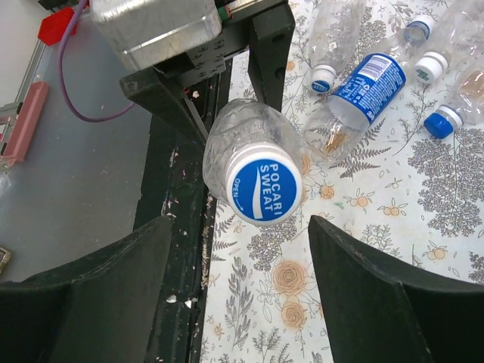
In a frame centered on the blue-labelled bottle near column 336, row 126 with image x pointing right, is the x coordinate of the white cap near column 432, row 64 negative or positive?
positive
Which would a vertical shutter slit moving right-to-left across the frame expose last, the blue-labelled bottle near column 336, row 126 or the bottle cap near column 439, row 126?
the blue-labelled bottle
